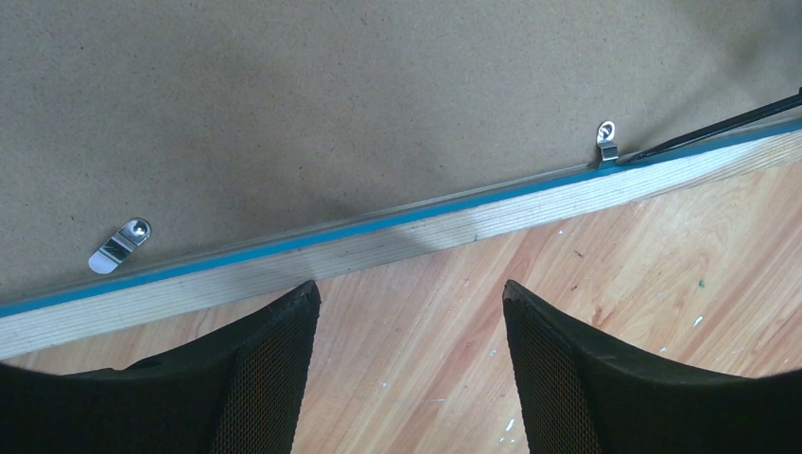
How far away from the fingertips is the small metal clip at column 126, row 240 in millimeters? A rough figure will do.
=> 95 millimetres
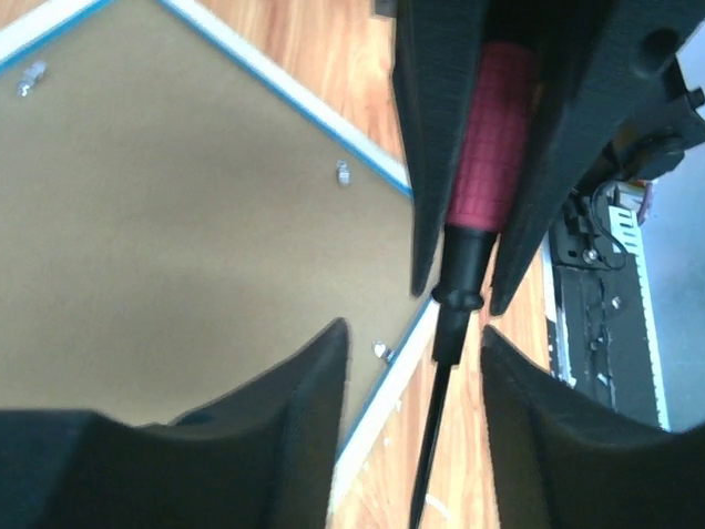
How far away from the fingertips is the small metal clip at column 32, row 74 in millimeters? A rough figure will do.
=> 317 millimetres
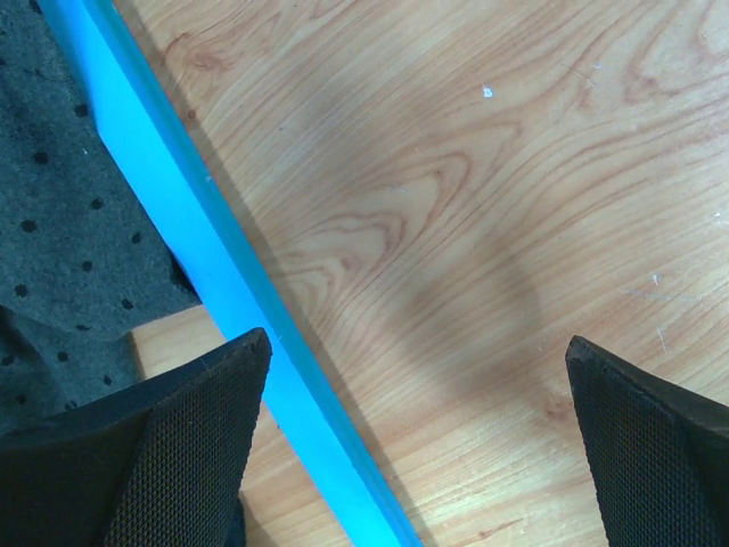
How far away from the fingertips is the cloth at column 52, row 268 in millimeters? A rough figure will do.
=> 136 millimetres
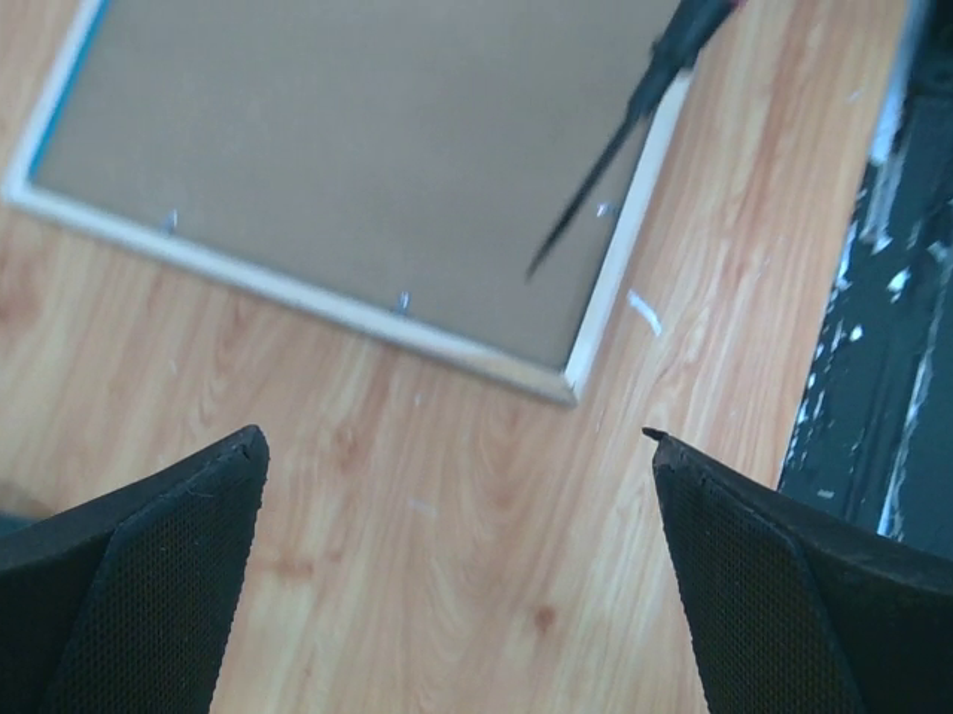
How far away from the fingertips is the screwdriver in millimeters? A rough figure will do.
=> 148 millimetres
